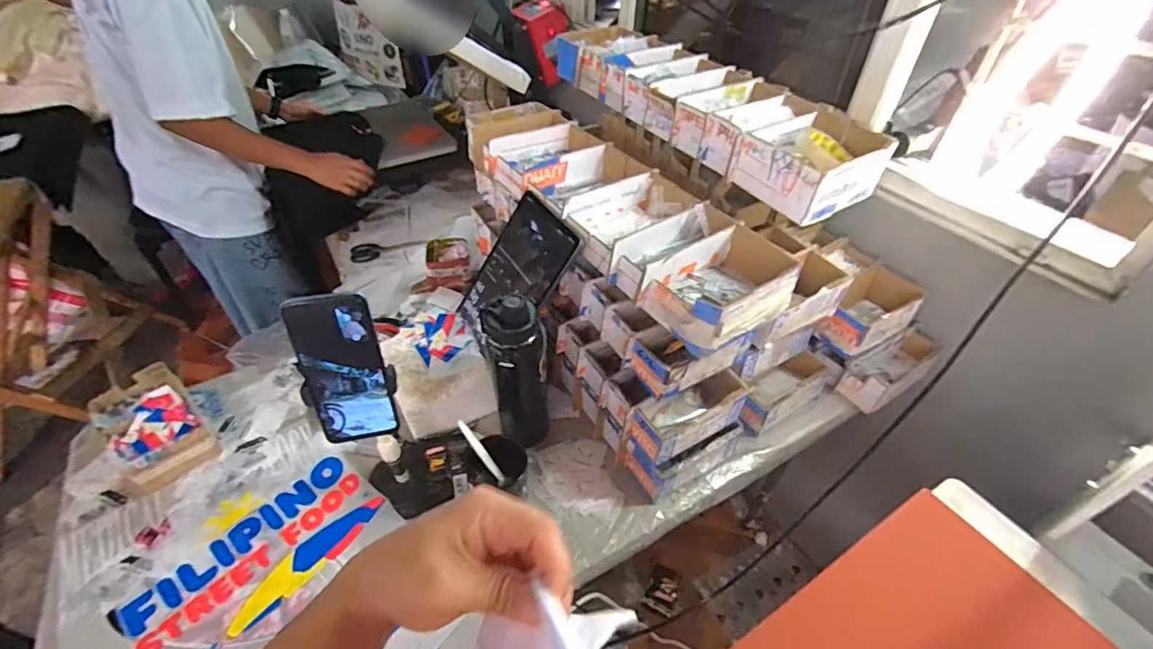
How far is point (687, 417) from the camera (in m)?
0.646
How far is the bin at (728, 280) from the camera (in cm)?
62.3
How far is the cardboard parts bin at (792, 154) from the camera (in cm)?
69.2
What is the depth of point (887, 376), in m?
0.804
